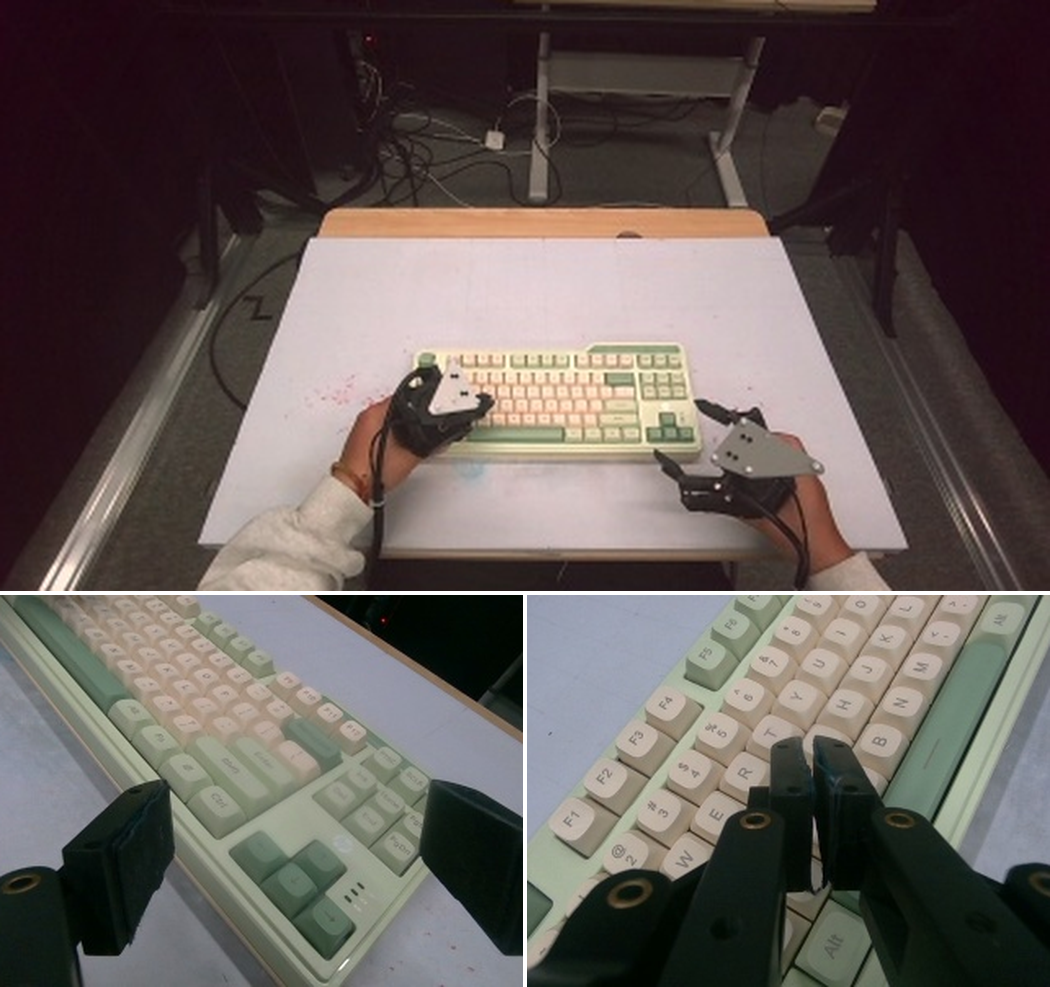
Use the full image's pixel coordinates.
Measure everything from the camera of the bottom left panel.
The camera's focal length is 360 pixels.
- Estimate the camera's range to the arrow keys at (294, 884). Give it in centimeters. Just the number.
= 14.1
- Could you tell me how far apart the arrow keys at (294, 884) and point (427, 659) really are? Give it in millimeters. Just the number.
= 1818
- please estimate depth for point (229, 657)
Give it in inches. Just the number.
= 9.9
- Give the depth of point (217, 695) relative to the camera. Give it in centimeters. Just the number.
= 21.3
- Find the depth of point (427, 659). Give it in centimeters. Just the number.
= 165.1
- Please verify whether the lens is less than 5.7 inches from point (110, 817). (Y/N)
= Y
